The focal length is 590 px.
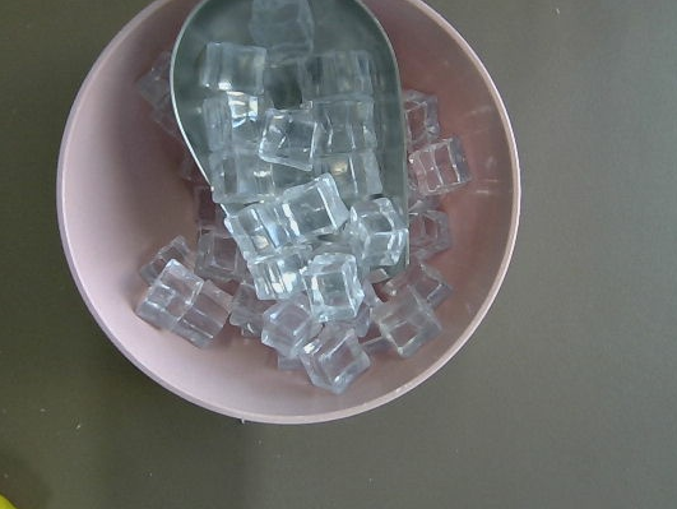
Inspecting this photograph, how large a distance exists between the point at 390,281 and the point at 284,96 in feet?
0.33

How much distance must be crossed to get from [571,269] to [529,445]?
0.355ft

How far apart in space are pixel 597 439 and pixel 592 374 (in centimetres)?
3.9

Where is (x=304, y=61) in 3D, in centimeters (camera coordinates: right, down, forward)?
(-1.5, -8.5, 25.8)

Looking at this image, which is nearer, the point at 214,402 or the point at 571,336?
the point at 214,402

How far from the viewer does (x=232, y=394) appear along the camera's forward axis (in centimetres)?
26.8

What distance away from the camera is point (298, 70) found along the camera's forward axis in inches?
10.21

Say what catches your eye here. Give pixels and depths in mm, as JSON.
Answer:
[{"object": "ice bowl", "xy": [91, 269], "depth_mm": 260}]

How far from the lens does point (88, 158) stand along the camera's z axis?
26.2 centimetres

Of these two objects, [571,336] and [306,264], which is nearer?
[306,264]

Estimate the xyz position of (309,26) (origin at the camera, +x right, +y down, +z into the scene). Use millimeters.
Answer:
(-13, -98, 251)

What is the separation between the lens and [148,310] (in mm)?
279

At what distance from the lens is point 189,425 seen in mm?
354

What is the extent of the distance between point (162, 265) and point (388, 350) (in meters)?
0.12

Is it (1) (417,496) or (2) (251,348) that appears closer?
(2) (251,348)

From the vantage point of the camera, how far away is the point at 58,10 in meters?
0.34

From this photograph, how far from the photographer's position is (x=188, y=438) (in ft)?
1.16

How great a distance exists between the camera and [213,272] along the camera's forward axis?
292mm
